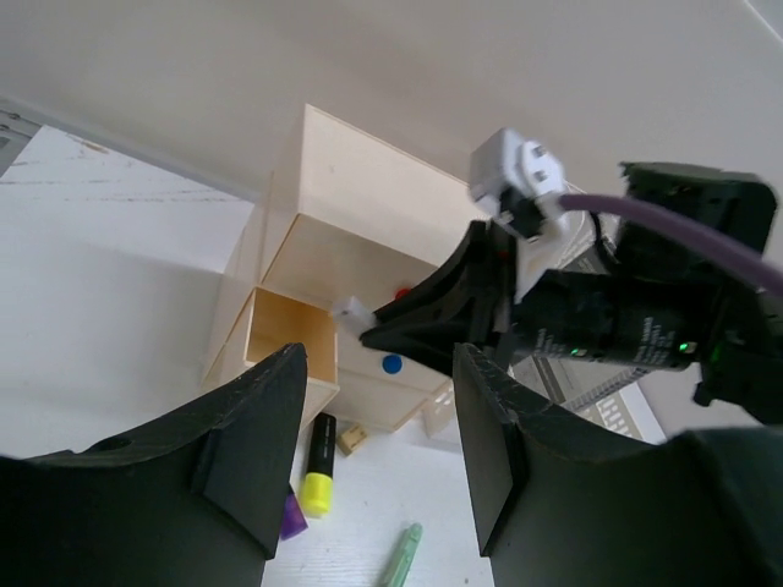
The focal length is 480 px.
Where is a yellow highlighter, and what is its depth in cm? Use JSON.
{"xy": [316, 489], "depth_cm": 45.0}
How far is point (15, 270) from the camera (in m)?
0.444
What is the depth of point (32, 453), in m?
0.360
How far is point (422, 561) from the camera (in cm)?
47.5
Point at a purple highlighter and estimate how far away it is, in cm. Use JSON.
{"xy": [295, 525], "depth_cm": 42.3}
